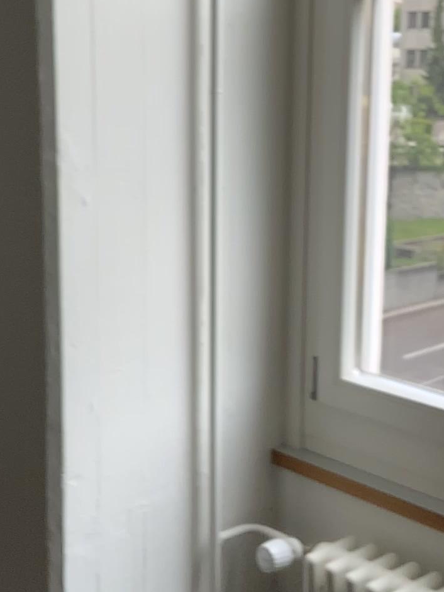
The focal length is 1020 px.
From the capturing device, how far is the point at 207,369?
187 centimetres

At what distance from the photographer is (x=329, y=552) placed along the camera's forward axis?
1.88m

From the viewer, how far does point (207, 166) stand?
180 cm

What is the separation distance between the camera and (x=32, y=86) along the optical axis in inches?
64.4

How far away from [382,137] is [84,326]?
74 cm

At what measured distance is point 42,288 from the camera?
1679 millimetres

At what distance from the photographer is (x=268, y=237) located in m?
1.93

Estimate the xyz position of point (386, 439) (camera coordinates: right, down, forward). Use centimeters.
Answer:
(30, 27, 190)

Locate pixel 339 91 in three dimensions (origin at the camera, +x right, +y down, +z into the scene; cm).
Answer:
(22, -39, 190)

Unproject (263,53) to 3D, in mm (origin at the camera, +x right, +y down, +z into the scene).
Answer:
(77, -445, 1844)

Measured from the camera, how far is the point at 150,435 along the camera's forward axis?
5.96 ft

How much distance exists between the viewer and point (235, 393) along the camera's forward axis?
1935 millimetres

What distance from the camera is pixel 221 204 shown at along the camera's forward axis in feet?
6.00
